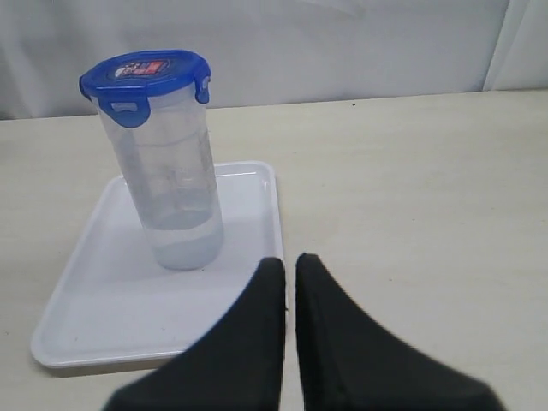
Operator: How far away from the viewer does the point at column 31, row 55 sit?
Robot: Approximately 65.8 centimetres.
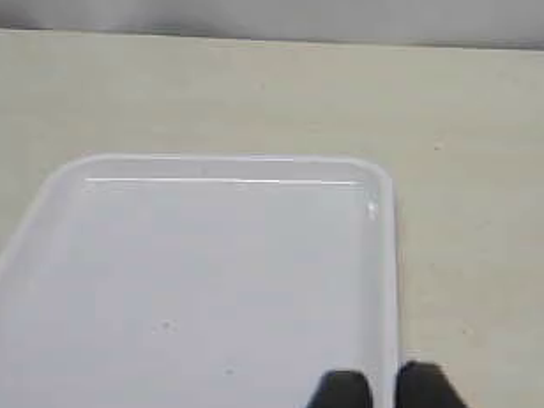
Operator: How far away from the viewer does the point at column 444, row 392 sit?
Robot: Approximately 10.4 centimetres.
